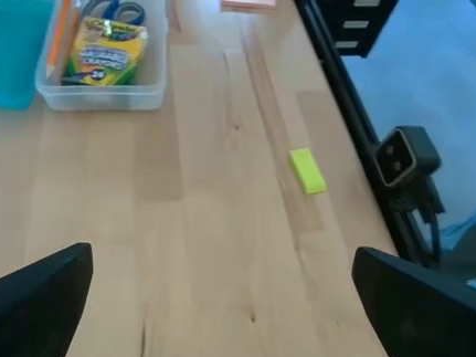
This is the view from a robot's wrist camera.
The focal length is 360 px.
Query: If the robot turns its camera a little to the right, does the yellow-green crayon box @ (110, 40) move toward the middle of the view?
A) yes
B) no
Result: B
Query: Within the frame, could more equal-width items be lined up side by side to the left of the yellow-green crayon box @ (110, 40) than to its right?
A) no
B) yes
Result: A
